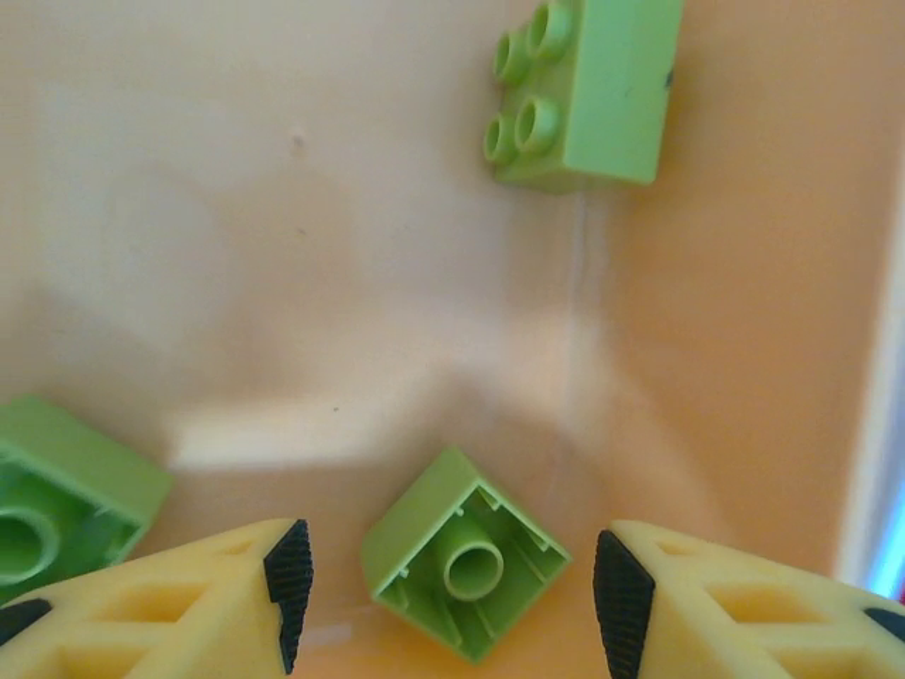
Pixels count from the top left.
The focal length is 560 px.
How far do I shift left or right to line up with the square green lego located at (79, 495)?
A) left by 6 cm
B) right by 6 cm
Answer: A)
